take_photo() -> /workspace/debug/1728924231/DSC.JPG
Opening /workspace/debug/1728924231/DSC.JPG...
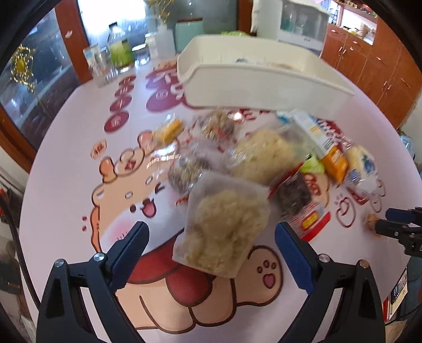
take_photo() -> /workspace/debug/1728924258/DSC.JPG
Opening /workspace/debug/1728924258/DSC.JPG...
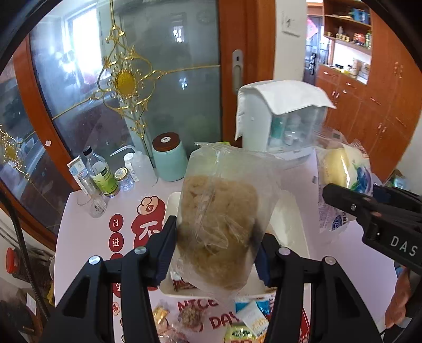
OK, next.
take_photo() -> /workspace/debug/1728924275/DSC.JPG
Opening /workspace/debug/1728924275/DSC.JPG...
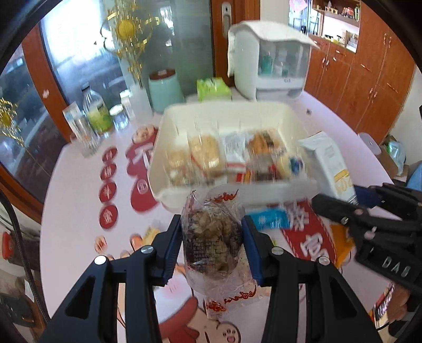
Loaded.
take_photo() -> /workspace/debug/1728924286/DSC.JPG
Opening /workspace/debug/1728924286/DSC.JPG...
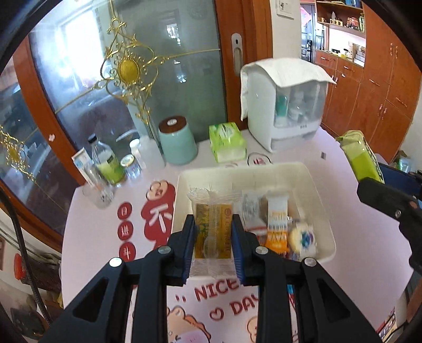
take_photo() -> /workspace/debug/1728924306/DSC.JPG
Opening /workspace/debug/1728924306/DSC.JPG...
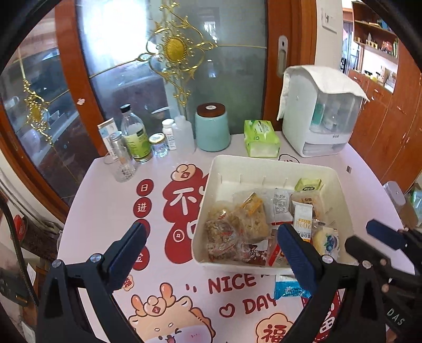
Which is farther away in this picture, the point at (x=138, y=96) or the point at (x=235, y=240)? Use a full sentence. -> In terms of distance to the camera, between the point at (x=138, y=96) and the point at (x=235, y=240) the larger belongs to the point at (x=138, y=96).
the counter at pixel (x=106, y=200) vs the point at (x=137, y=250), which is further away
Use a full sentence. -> Between the counter at pixel (x=106, y=200) and the point at (x=137, y=250), the object deeper in the scene is the counter at pixel (x=106, y=200).
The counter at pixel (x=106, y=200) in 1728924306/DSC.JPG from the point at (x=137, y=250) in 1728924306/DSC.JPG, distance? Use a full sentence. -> The distance from the counter at pixel (x=106, y=200) in 1728924306/DSC.JPG to the point at (x=137, y=250) in 1728924306/DSC.JPG is 42.5cm.
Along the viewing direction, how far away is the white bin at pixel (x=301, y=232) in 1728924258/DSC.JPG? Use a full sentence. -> Measured from the camera, the white bin at pixel (x=301, y=232) in 1728924258/DSC.JPG is 31.3cm away.
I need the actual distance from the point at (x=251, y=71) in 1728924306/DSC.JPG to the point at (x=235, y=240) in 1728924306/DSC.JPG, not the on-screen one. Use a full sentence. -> Measured in 3D, the distance from the point at (x=251, y=71) in 1728924306/DSC.JPG to the point at (x=235, y=240) in 1728924306/DSC.JPG is 51.8cm.
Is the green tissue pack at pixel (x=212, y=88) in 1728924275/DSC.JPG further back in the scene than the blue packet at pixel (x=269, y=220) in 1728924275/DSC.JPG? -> Yes
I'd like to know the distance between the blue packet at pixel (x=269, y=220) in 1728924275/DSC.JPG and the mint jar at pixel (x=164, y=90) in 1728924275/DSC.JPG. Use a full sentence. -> The vector from the blue packet at pixel (x=269, y=220) in 1728924275/DSC.JPG to the mint jar at pixel (x=164, y=90) in 1728924275/DSC.JPG has a length of 46.0cm.
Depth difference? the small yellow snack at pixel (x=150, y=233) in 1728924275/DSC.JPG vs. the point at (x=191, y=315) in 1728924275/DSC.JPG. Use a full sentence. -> The additional distance from the camera to the small yellow snack at pixel (x=150, y=233) in 1728924275/DSC.JPG, beyond the point at (x=191, y=315) in 1728924275/DSC.JPG, is 7.0cm.
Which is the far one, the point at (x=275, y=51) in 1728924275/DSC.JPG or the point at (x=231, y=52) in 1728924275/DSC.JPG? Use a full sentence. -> Comparing how far the point at (x=275, y=51) in 1728924275/DSC.JPG and the point at (x=231, y=52) in 1728924275/DSC.JPG are from the camera, the farther is the point at (x=231, y=52) in 1728924275/DSC.JPG.
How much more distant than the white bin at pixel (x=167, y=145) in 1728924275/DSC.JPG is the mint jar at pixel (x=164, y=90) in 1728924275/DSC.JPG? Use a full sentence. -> The mint jar at pixel (x=164, y=90) in 1728924275/DSC.JPG is more remote from the camera than the white bin at pixel (x=167, y=145) in 1728924275/DSC.JPG by 8.4cm.
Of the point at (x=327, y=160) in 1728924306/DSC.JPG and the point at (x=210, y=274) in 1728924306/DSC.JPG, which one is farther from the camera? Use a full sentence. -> Seen from the camera, of the point at (x=210, y=274) in 1728924306/DSC.JPG and the point at (x=327, y=160) in 1728924306/DSC.JPG the further one is the point at (x=327, y=160) in 1728924306/DSC.JPG.
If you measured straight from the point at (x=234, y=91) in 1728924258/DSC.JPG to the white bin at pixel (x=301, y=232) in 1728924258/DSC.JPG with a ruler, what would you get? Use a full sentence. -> The actual distance between the point at (x=234, y=91) in 1728924258/DSC.JPG and the white bin at pixel (x=301, y=232) in 1728924258/DSC.JPG is close to 46.9cm.
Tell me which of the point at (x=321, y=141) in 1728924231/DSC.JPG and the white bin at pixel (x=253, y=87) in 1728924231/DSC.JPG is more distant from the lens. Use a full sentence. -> Of the pair the point at (x=321, y=141) in 1728924231/DSC.JPG and the white bin at pixel (x=253, y=87) in 1728924231/DSC.JPG, the one farther out is the white bin at pixel (x=253, y=87) in 1728924231/DSC.JPG.
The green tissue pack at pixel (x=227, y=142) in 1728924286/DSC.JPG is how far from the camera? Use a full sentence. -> Along the camera's viewing axis, the green tissue pack at pixel (x=227, y=142) in 1728924286/DSC.JPG is 47.6cm out.
